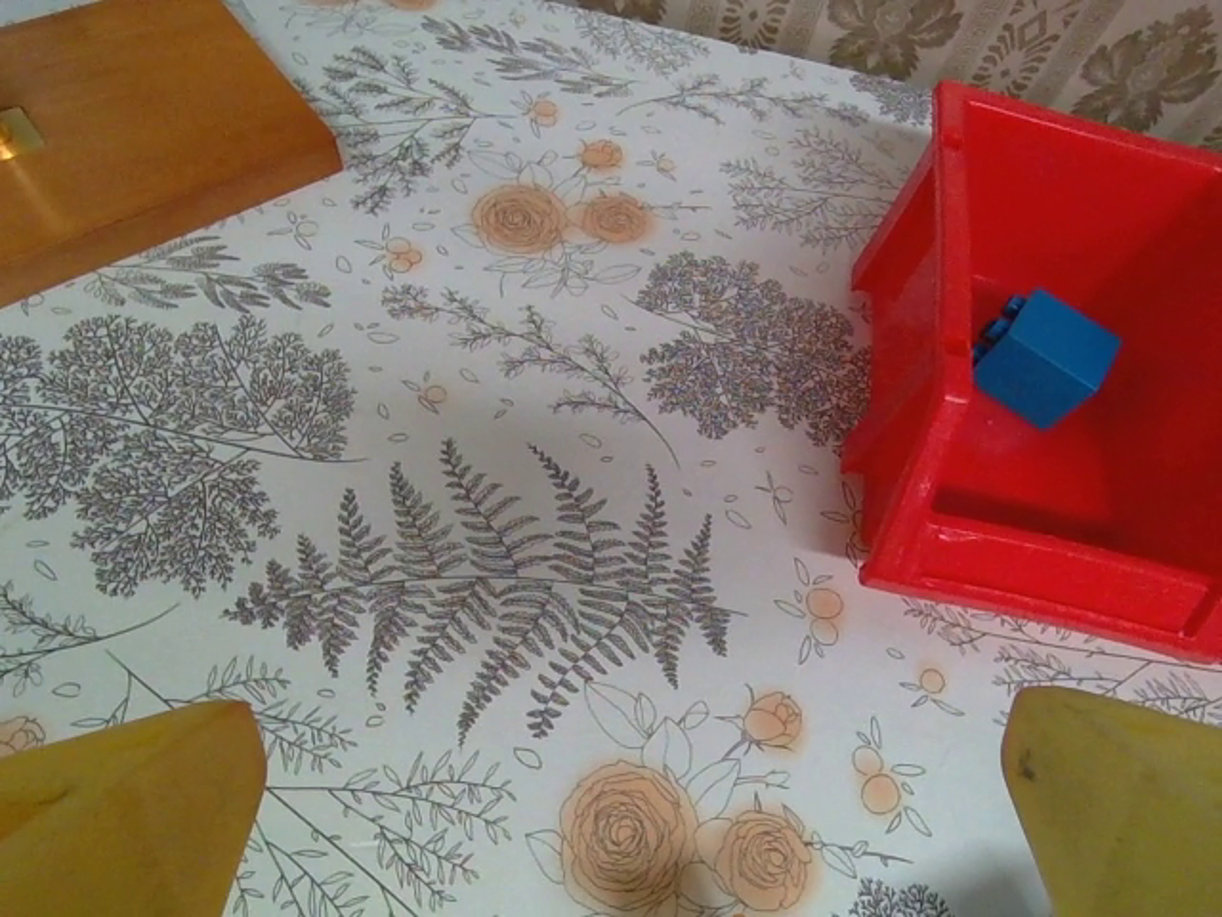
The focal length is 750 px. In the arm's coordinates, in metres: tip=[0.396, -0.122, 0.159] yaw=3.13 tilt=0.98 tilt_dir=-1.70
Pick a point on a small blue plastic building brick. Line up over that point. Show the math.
Small blue plastic building brick: at (1041, 358)
Going straight down, the gripper lands at: (548, 817)
Error right in the image ≈ 0.176 m
Error up in the image ≈ 0.152 m
Image right, in the arm's axes = (cos(yaw), sin(yaw)) = (cos(3.13), sin(3.13)) = (-1.000, 0.012)
Image up, in the arm's axes = (-sin(yaw), cos(yaw)) = (-0.012, -1.000)
Move = error right × image right + error up × image up = 0.176 × (-1.000, 0.012) + 0.152 × (-0.012, -1.000) = (-0.178, -0.150) m
Goal = tip + move = (0.396, -0.122) + (-0.178, -0.150) = (0.218, -0.272) m
Length of the move = √((-0.178)² + (-0.150)²) = 0.233 m
Already lined up (within 0.02 m)? 0.233 ≥ 0.02, so no
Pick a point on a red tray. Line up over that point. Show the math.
Red tray: at (1079, 524)
Going straight down, the gripper lands at: (548, 817)
Error right in the image ≈ 0.197 m
Error up in the image ≈ 0.099 m
Image right, in the arm's axes = (cos(yaw), sin(yaw)) = (cos(3.13), sin(3.13)) = (-1.000, 0.012)
Image up, in the arm's axes = (-sin(yaw), cos(yaw)) = (-0.012, -1.000)
Move = error right × image right + error up × image up = 0.197 × (-1.000, 0.012) + 0.099 × (-0.012, -1.000) = (-0.198, -0.097) m
Goal = tip + move = (0.396, -0.122) + (-0.198, -0.097) = (0.198, -0.219) m
Length of the move = √((-0.198)² + (-0.097)²) = 0.220 m
Already lined up (within 0.02 m)? 0.220 ≥ 0.02, so no
